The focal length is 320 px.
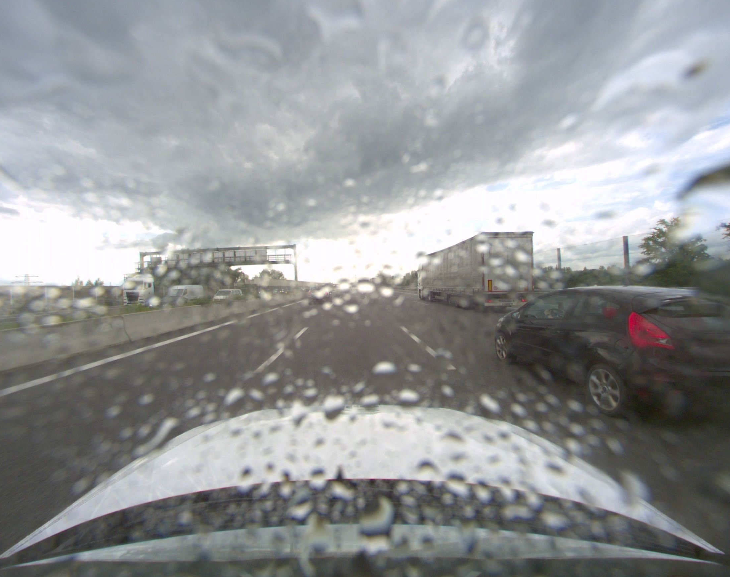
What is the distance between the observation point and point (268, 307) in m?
23.8

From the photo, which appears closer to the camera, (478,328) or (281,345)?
(281,345)

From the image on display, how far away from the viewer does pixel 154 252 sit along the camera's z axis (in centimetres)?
5038

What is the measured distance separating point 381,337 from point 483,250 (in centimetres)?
933

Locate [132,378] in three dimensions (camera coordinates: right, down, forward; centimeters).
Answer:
(-399, 152, 537)

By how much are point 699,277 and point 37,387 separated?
1767 inches

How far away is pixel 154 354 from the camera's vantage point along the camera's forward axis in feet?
23.7

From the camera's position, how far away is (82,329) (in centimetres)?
764

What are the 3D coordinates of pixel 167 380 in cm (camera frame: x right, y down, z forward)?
(-329, 151, 524)

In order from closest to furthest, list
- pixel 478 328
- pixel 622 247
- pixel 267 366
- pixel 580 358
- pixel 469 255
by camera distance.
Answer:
1. pixel 580 358
2. pixel 267 366
3. pixel 478 328
4. pixel 469 255
5. pixel 622 247

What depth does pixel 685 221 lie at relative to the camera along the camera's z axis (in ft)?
107

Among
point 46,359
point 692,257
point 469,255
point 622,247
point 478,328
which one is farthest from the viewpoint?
point 692,257

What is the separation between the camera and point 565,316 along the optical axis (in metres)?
4.57

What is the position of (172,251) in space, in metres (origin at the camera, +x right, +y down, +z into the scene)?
(-31.15, -5.90, 50.47)

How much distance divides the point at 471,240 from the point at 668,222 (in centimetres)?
2871

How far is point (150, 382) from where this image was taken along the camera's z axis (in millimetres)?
5189

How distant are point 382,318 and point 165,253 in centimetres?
4938

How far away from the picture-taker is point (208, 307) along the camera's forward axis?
14642mm

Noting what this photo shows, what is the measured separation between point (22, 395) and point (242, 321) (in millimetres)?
9597

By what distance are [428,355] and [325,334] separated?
4088 mm

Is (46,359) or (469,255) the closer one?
(46,359)

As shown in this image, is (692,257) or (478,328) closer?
(478,328)

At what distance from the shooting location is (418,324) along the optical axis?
12220mm
